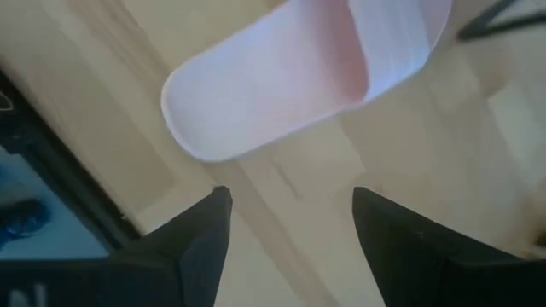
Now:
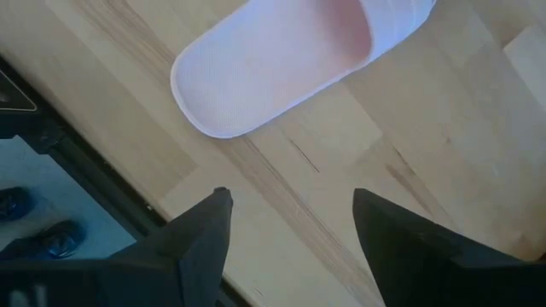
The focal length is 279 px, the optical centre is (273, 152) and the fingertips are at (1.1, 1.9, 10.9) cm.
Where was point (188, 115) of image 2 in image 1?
[174, 134]
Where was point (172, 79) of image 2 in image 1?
[163, 95]
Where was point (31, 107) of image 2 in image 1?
[6, 106]
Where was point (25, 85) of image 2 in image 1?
[6, 85]
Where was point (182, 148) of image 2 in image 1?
[165, 166]
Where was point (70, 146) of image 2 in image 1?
[47, 150]
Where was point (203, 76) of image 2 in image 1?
[196, 95]
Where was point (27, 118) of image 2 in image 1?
[3, 117]
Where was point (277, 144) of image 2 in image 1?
[263, 170]
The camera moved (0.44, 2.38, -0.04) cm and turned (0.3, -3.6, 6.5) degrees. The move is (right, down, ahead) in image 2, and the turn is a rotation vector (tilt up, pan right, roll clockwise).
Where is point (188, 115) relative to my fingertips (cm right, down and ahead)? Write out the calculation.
Match in image 1: (174, 134)
Lens distortion: small
Corrected for the turn = (174, 134) rotated by (-0.3, 3.6, -6.5) degrees = (192, 146)
Disparity in y = 146 - 115 = 31 px
Pixels from centre = 146 - 152 = -6 px
Depth = (focal length × move down - pixels from centre × move ahead) / disparity = (279 × 2.38 - (-6) × (-0.04)) / 31 = (664.02 - 0.24) / 31 = 663.78 / 31 = 21.4 cm
Right of the camera = (x - centre x) × depth / focal length = (188 - 273) × 21.4 / 279 = -6.5 cm
Down from the camera = (y - centre y) × depth / focal length = (115 - 152) × 21.4 / 279 = -2.8 cm
From the fingertips = (right, down, depth) - fingertips = (-6.5, -2.8, 21.4) - (1.1, 1.9, 10.9) = (-7.6, -4.7, 10.5) cm
Between the fingers? no
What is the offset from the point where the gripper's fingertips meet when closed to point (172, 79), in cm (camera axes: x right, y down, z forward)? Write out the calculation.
Match in image 1: (163, 95)
Lens distortion: small
Corrected for the turn = (163, 95) rotated by (-0.3, 3.6, -6.5) degrees = (177, 109)
Disparity in y = 109 - 79 = 30 px
Pixels from centre = 109 - 152 = -43 px
Depth = (focal length × move down - pixels from centre × move ahead) / disparity = (279 × 2.38 - (-43) × (-0.04)) / 30 = (664.02 - 1.72) / 30 = 662.3 / 30 = 22.1 cm
Right of the camera = (x - centre x) × depth / focal length = (172 - 273) × 22.1 / 279 = -8.0 cm
Down from the camera = (y - centre y) × depth / focal length = (79 - 152) × 22.1 / 279 = -5.8 cm
From the fingertips = (right, down, depth) - fingertips = (-8.0, -5.8, 22.1) - (1.1, 1.9, 10.9) = (-9.1, -7.7, 11.2) cm
Between the fingers? no
